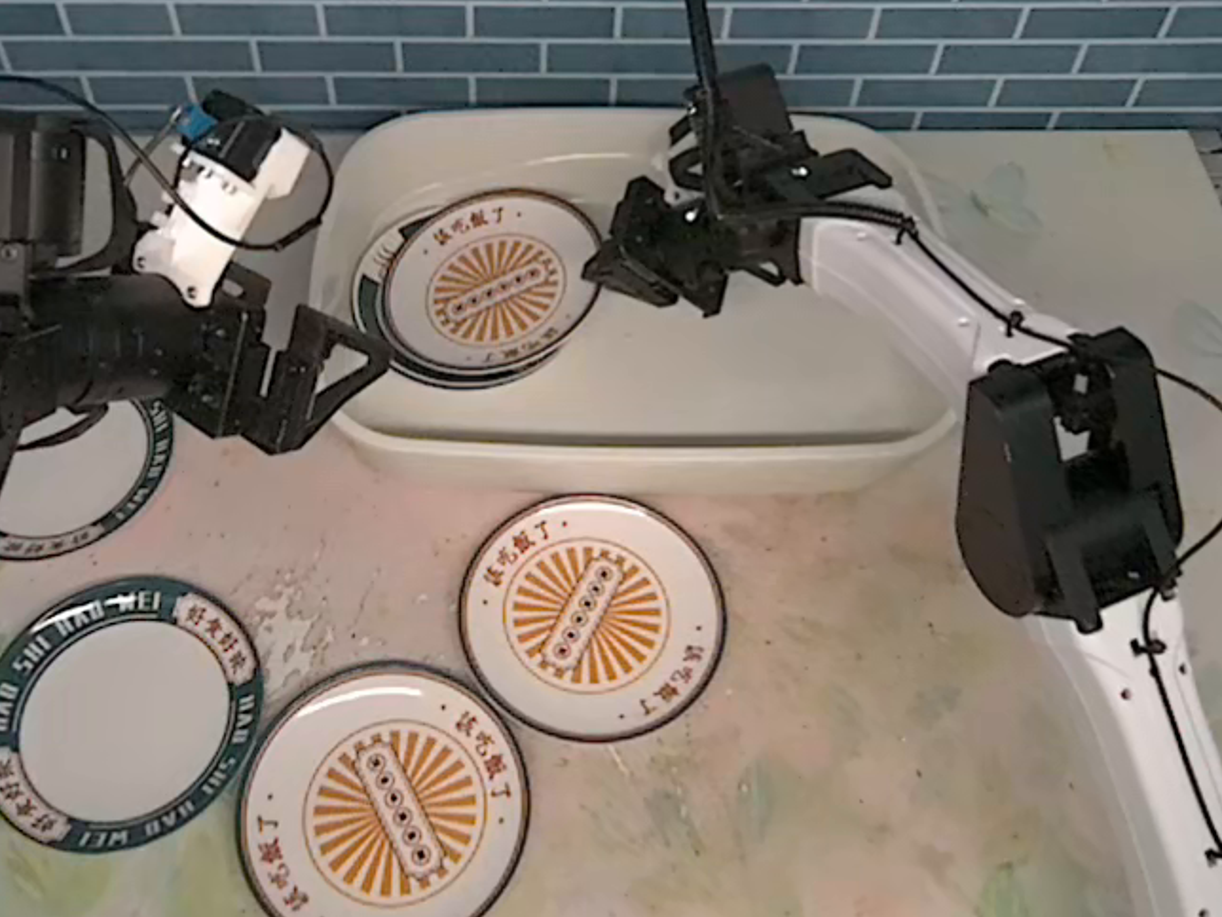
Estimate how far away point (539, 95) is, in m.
1.24
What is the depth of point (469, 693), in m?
0.90
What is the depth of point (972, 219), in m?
1.20
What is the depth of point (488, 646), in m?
0.92
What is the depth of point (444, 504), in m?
1.00
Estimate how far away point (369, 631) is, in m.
0.94
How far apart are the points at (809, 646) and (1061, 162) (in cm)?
54.4
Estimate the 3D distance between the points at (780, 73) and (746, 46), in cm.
4.6
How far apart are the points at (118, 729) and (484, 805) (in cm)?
24.1
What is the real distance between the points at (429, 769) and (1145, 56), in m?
0.84
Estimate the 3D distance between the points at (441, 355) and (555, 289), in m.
0.10
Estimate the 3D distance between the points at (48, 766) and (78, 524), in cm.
17.0
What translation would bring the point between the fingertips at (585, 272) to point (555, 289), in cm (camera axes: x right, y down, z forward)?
-2.3, 1.3, 1.0
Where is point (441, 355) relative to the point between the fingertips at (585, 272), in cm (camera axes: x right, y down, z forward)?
-10.9, 6.3, -2.1
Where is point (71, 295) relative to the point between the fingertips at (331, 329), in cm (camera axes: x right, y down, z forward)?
-9.2, -2.1, -13.0
